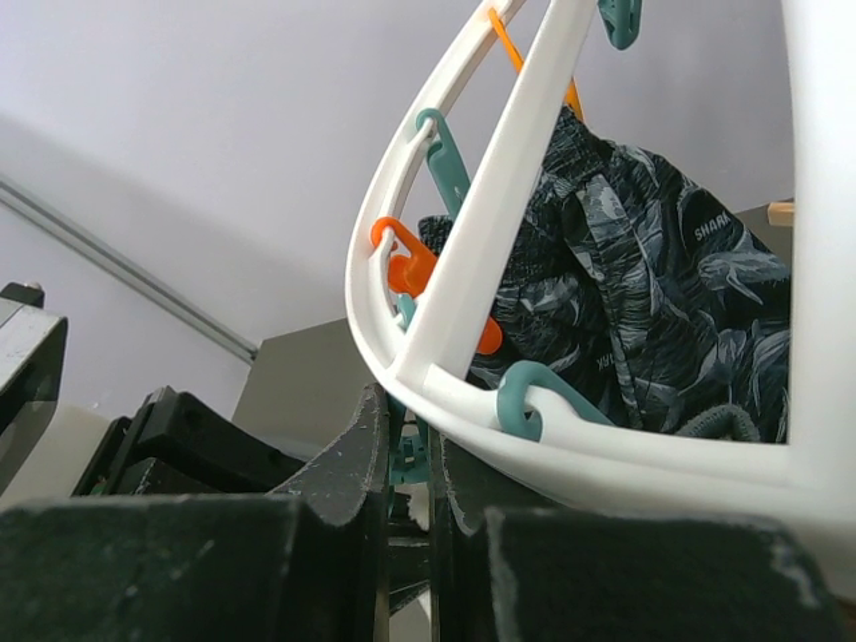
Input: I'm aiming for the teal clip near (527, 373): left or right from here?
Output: Right
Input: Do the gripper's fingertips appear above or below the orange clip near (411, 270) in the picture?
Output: Below
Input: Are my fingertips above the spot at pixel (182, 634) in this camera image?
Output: Yes
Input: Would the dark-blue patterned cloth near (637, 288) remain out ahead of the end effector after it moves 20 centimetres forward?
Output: No
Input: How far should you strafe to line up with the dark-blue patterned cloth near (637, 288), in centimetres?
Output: 11.3 centimetres to the right
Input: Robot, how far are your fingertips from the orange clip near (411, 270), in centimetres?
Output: 5.2 centimetres
